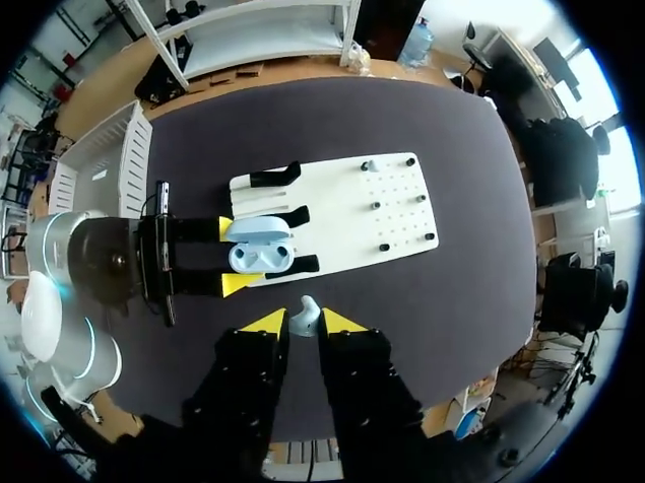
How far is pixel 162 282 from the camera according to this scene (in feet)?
0.469

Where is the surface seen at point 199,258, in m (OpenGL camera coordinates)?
(-0.179, -0.026, -0.278)

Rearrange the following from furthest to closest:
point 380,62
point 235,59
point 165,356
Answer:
point 380,62
point 235,59
point 165,356

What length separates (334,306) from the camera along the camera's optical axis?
29.3cm

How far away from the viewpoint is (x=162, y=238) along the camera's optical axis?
5.63 inches

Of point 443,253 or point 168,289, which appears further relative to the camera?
point 443,253

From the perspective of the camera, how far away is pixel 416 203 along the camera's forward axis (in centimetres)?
30.7

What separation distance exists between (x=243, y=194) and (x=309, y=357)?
256mm

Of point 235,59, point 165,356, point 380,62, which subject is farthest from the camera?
point 380,62

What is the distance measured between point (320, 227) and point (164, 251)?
0.645ft

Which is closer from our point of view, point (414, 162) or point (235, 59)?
point (414, 162)

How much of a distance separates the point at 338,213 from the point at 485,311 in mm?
348

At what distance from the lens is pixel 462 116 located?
13.47 inches

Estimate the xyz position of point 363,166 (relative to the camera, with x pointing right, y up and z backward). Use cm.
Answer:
(6.0, 10.7, -29.4)

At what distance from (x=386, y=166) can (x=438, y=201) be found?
10.7 centimetres

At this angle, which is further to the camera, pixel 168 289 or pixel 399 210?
pixel 399 210

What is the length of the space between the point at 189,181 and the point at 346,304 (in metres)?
0.307

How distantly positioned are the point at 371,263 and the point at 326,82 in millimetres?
328

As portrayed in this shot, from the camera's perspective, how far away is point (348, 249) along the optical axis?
0.959 feet

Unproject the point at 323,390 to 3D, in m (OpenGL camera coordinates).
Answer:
(0.005, -0.238, -0.284)

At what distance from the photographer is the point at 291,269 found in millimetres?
264

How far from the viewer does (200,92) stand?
1.015 metres

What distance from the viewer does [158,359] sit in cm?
25.4
